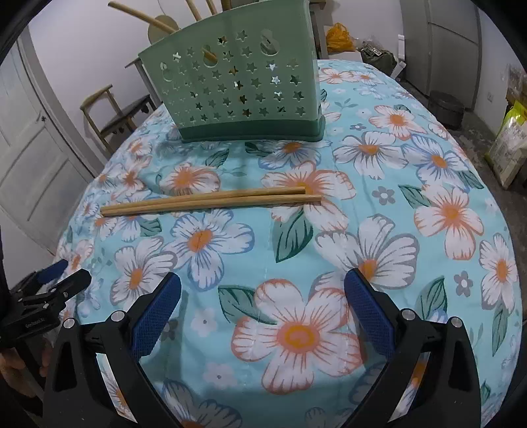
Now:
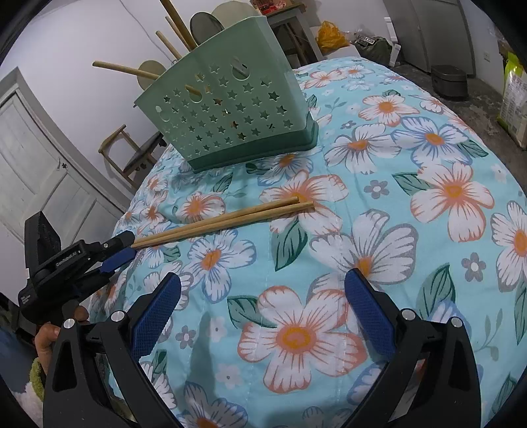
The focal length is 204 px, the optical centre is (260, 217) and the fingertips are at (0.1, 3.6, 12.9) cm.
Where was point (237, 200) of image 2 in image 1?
[235, 178]
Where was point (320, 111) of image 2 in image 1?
[329, 106]
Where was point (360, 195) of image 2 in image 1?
[368, 198]
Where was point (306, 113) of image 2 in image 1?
[318, 105]
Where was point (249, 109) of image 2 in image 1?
[264, 86]
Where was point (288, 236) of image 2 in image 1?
[292, 227]
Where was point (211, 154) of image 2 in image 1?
[208, 126]
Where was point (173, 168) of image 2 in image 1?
[160, 134]
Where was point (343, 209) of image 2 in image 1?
[350, 208]
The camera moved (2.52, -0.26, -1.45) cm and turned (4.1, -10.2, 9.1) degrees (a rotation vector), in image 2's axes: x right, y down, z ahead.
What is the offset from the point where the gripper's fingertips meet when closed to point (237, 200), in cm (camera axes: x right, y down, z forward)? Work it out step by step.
Same point in image 1: (235, 178)
Lens distortion: small
Without the rotation = (235, 178) rotated by (-4.1, 10.2, -9.1) degrees = (267, 195)
Shift in x = 267 − 237 = 30 px
Pixels from centre = 267 − 260 = 7 px
Depth = (focal length × move right − pixels from centre × move ahead) ÷ shift = (204 × 2.52 − 7 × (-1.45)) ÷ 30 = (514.08 − (-10.15)) ÷ 30 = 524.23 ÷ 30 = 17.5 cm
Right of the camera = (x − centre x) × depth ÷ focal length = (237 − 260) × 17.5 ÷ 204 = -2.0 cm
Down from the camera = (y − centre y) × depth ÷ focal length = (200 − 217) × 17.5 ÷ 204 = -1.5 cm
From the fingertips = (right, down, depth) − fingertips = (-2.0, -1.5, 17.5) − (0.1, 3.6, 12.9) = (-2.1, -5.1, 4.6) cm
Between the fingers? no
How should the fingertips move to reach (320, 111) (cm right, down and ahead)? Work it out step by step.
Same point in image 1: (329, 106)
Lens distortion: large, but it mostly cancels out here
Without the rotation = (329, 106) rotated by (-4.1, 10.2, -9.1) degrees = (350, 105)
Shift in x = 350 − 320 = 30 px
Pixels from centre = 350 − 260 = 90 px
Depth = (focal length × move right − pixels from centre × move ahead) ÷ shift = (204 × 2.52 − 90 × (-1.45)) ÷ 30 = (514.08 − (-130.5)) ÷ 30 = 644.58 ÷ 30 = 21.5 cm
Right of the camera ≈ 7.2 cm
Down from the camera ≈ -12.9 cm
From the fingertips = (right, down, depth) − fingertips = (7.2, -12.9, 21.5) − (0.1, 3.6, 12.9) = (7.1, -16.5, 8.6) cm
Between the fingers? no
